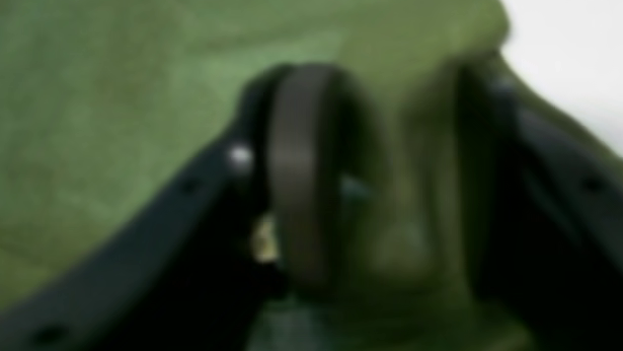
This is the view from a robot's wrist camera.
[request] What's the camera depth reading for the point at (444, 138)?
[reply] about 11.8cm
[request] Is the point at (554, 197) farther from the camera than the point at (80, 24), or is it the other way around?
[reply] the point at (80, 24)
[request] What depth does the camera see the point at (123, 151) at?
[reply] about 15.4cm
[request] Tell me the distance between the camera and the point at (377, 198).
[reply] about 11.7cm
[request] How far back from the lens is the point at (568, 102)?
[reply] about 12.7cm
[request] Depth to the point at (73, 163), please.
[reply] about 15.8cm
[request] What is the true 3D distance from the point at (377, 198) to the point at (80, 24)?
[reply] about 10.8cm
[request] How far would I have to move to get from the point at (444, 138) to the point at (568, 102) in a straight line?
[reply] about 3.6cm
